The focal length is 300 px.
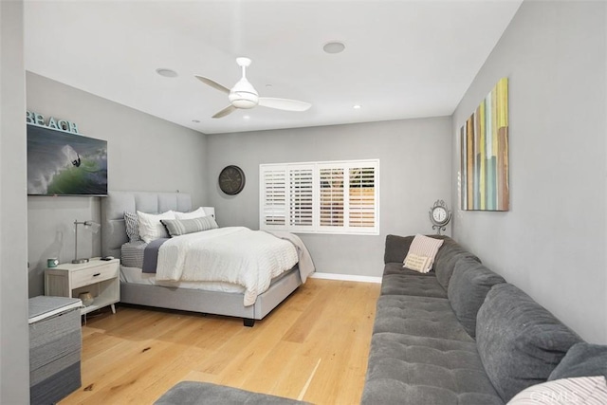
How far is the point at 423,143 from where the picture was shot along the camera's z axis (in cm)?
477

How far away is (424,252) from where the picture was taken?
11.9 ft

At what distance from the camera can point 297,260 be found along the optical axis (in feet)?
13.9

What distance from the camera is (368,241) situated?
5027 millimetres

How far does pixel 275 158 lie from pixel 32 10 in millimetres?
3747

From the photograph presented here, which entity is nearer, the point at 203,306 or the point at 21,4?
the point at 21,4

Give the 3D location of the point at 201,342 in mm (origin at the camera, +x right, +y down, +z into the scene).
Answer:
(-979, 1348, 2908)

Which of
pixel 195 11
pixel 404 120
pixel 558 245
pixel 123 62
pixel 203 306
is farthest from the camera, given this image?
pixel 404 120

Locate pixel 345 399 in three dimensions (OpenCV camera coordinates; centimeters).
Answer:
(29, 134, 206)

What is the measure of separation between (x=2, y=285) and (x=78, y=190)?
6.92 ft

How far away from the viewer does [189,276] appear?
338 cm

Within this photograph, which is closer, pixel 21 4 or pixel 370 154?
pixel 21 4

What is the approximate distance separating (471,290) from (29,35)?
372 cm

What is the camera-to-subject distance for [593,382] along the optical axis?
0.82m

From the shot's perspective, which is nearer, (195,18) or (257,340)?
(195,18)

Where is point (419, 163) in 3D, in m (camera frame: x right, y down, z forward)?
(1.84, -0.61, 4.79)

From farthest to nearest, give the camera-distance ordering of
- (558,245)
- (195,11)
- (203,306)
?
(203,306)
(195,11)
(558,245)

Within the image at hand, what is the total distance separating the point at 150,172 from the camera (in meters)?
4.52

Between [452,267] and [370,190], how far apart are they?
2453 millimetres

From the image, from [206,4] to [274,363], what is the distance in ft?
8.95

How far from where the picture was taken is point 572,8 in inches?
53.6

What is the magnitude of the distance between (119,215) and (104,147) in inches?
33.9

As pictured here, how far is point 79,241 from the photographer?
3.51 m
